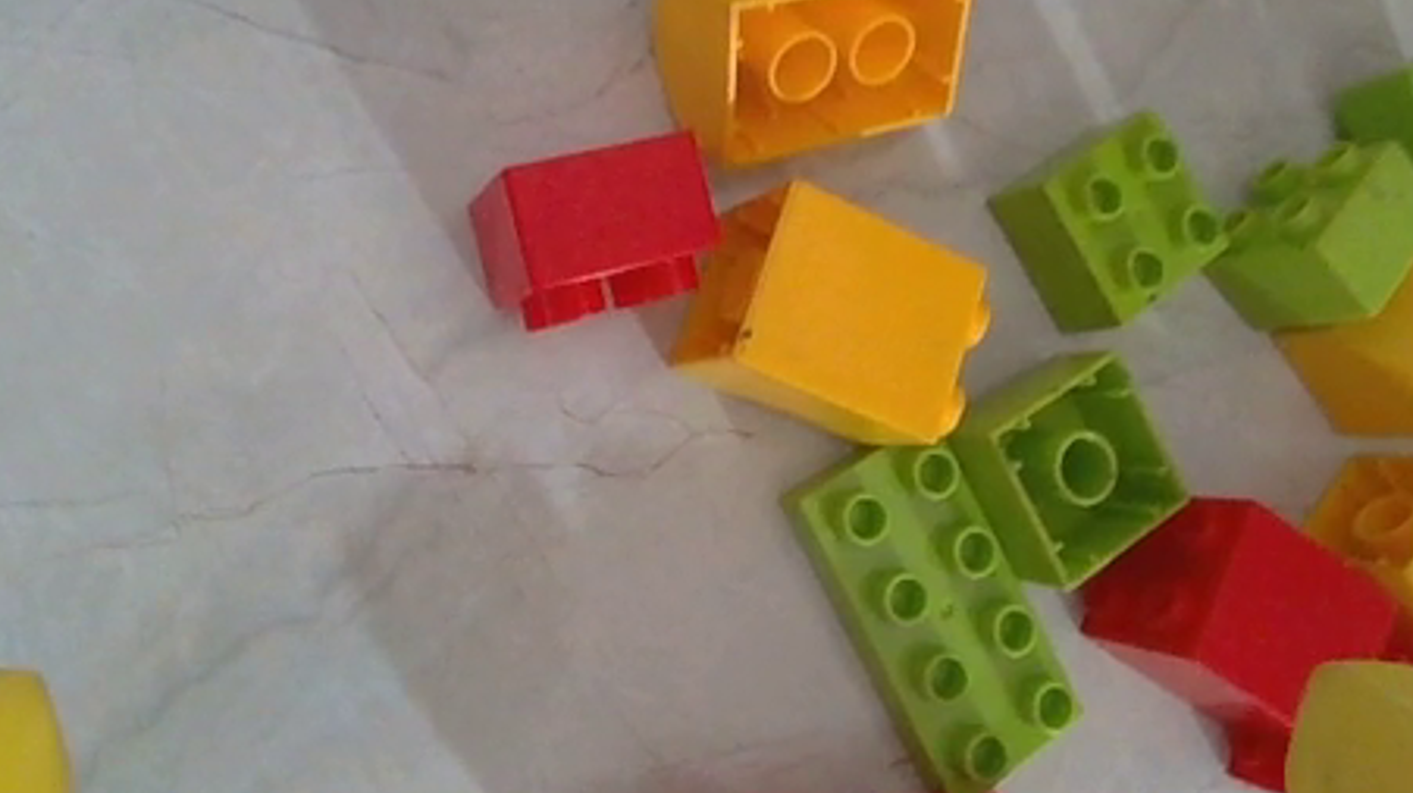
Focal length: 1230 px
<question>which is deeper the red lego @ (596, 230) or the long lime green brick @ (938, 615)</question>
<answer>The long lime green brick.</answer>
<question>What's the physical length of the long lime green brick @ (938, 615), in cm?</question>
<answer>6.1 cm.</answer>
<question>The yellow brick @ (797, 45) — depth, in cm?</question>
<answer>21.1 cm.</answer>
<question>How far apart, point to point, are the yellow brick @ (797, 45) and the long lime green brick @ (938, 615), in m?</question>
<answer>0.104 m.</answer>
